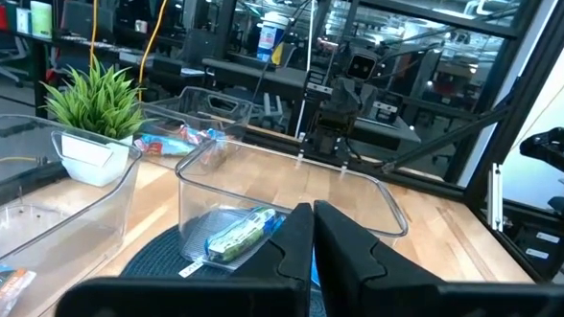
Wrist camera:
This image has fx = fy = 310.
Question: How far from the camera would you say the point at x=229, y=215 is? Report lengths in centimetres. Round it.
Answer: 31 centimetres.

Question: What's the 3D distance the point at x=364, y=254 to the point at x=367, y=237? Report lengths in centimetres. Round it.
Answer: 1 centimetre.

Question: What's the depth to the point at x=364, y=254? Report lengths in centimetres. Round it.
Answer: 7 centimetres.

